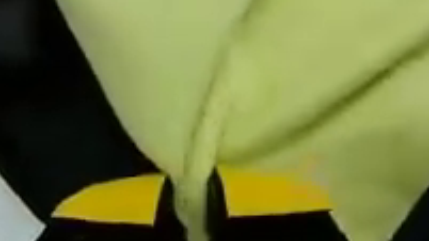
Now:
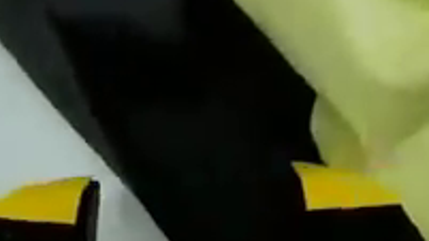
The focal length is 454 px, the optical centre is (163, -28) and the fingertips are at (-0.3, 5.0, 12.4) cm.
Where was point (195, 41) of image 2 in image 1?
[48, 60]
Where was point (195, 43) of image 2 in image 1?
[49, 62]
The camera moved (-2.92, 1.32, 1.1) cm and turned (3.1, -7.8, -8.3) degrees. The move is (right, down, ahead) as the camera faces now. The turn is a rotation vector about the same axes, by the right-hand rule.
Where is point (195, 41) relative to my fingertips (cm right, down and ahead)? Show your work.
Match in image 1: (48, 60)
Lens distortion: small
Corrected for the turn = (48, 60) rotated by (-3.1, 7.8, 8.3) degrees = (98, 70)
Shift in x = 98 − 195 = -97 px
Pixels from centre = 98 − 163 = -65 px
Depth = (focal length × move right − pixels from centre × move ahead) / shift = (454 × (-2.92) − (-65) × 1.1) / (-97) = (-1325.68 − (-71.5)) / (-97) = -1254.18 / (-97) = 12.9 cm
Right of the camera = (x − centre x) × depth / focal length = (195 − 163) × 12.9 / 454 = 0.9 cm
Down from the camera = (y − centre y) × depth / focal length = (41 − (-28)) × 12.9 / 454 = 2.0 cm
Offset = (right, down, depth) − fingertips = (0.9, 2.0, 12.9) − (-0.3, 5.0, 12.4) = (1.2, -3.0, 0.5) cm
Would closing now pinch that exact spot? no
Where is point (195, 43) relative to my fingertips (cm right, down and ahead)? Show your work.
Match in image 1: (49, 62)
Lens distortion: small
Corrected for the turn = (49, 62) rotated by (-3.1, 7.8, 8.3) degrees = (99, 72)
Shift in x = 99 − 195 = -96 px
Pixels from centre = 99 − 163 = -64 px
Depth = (focal length × move right − pixels from centre × move ahead) / shift = (454 × (-2.92) − (-64) × 1.1) / (-96) = (-1325.68 − (-70.4)) / (-96) = -1255.28 / (-96) = 13.1 cm
Right of the camera = (x − centre x) × depth / focal length = (195 − 163) × 13.1 / 454 = 0.9 cm
Down from the camera = (y − centre y) × depth / focal length = (43 − (-28)) × 13.1 / 454 = 2.0 cm
Offset = (right, down, depth) − fingertips = (0.9, 2.0, 13.1) − (-0.3, 5.0, 12.4) = (1.2, -3.0, 0.7) cm
Would closing now pinch that exact spot? no
